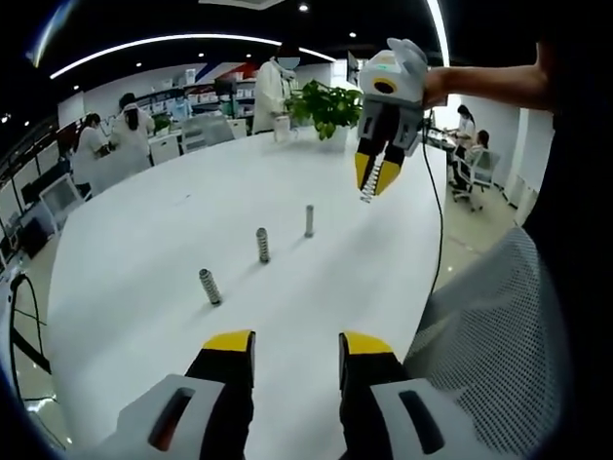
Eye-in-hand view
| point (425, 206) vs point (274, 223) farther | point (425, 206) |
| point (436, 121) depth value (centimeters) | 226.5 |
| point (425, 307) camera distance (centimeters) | 24.6 |
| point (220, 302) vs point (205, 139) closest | point (220, 302) |
